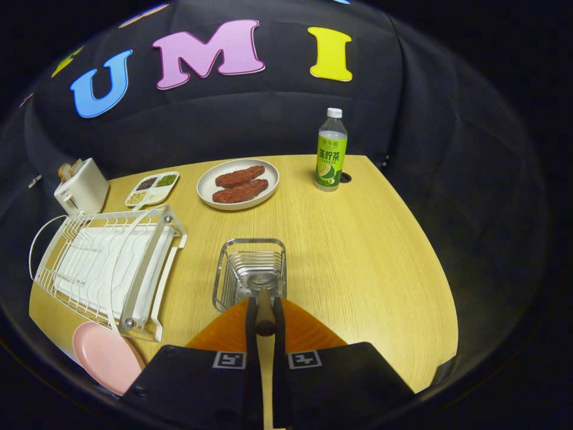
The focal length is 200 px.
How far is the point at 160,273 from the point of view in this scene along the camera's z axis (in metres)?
0.271

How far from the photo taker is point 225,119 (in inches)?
22.25

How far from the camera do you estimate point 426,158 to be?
0.625m

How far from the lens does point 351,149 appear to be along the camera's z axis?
2.487ft

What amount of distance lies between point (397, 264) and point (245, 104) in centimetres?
65.9

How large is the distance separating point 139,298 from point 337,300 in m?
0.317

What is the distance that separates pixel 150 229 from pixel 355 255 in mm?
406

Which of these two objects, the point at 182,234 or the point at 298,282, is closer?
the point at 298,282

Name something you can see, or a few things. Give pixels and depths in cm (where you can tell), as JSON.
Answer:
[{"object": "wooden table", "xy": [369, 263], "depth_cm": 30.5}, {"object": "wire basket", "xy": [238, 272]}, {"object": "white toaster", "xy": [81, 186]}, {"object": "pink plate", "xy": [105, 357]}, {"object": "spoon", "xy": [262, 280], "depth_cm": 24.2}, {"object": "white dish rack", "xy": [107, 269], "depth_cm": 25.7}]

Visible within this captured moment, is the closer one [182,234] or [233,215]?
[182,234]

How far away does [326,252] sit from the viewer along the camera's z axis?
0.322 meters

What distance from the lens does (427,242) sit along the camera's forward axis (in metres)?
0.333

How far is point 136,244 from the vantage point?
310mm

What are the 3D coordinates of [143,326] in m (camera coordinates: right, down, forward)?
(-0.210, 0.192, 0.187)

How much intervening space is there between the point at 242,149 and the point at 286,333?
69.1 cm

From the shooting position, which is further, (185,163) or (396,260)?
(185,163)

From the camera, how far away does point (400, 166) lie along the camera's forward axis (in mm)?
784

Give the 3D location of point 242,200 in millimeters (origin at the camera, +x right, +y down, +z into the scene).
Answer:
(-94, -35, 408)
